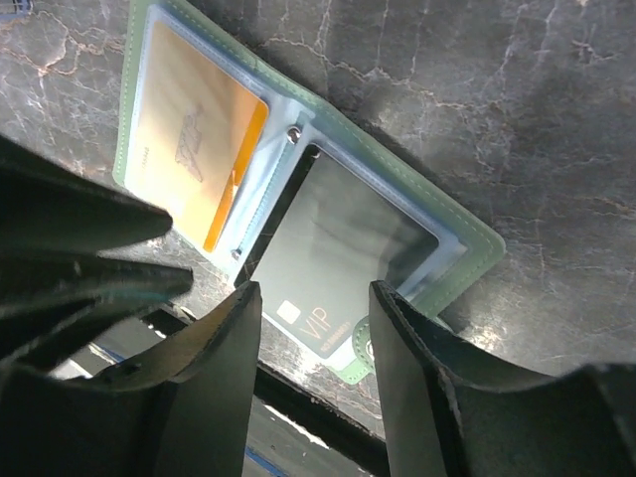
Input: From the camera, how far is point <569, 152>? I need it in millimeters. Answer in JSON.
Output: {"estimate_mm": 115}
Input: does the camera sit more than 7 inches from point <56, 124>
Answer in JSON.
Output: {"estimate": true}
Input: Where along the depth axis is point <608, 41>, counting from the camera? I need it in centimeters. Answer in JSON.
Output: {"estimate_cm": 10.0}
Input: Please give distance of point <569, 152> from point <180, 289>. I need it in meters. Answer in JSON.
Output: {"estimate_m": 0.128}
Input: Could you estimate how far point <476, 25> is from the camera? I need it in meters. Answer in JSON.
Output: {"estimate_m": 0.112}
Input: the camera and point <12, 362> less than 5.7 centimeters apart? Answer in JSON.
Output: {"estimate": false}
